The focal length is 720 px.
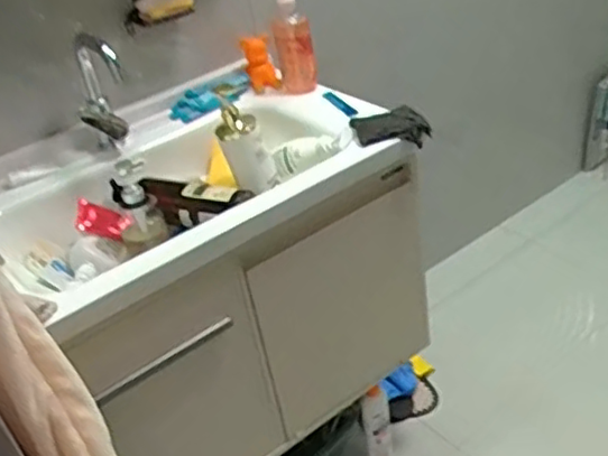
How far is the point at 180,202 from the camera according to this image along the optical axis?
4.113 feet

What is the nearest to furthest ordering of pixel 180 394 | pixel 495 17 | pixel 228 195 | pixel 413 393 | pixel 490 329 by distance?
pixel 180 394 < pixel 228 195 < pixel 413 393 < pixel 490 329 < pixel 495 17

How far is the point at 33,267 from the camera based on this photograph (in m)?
1.22

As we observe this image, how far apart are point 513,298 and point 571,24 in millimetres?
978

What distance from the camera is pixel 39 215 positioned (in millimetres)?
1297

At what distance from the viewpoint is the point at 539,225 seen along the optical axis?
2286mm

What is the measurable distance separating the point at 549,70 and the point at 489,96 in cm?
22.3

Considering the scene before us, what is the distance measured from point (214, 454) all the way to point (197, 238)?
15.25 inches

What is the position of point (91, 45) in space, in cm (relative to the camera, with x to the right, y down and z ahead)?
(-36.8, -31.7, 128.4)

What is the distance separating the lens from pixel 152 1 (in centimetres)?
137.5

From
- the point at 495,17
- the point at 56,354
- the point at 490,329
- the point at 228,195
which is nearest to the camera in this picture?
the point at 56,354

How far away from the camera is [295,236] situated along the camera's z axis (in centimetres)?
118.7

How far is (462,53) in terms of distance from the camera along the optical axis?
93.75 inches

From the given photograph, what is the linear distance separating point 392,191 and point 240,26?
592mm

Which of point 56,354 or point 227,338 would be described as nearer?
point 56,354

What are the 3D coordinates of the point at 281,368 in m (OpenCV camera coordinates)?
(-0.041, 0.252, 1.284)

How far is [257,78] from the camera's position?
149.9cm

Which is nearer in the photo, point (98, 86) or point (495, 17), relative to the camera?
point (98, 86)

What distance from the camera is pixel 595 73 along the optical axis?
2.45m

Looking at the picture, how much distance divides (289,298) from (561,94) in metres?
1.70

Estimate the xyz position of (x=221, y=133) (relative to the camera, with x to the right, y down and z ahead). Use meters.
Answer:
(-0.137, -0.158, 1.222)

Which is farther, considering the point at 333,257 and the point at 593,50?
the point at 593,50

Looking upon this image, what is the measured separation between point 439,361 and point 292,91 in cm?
88.4
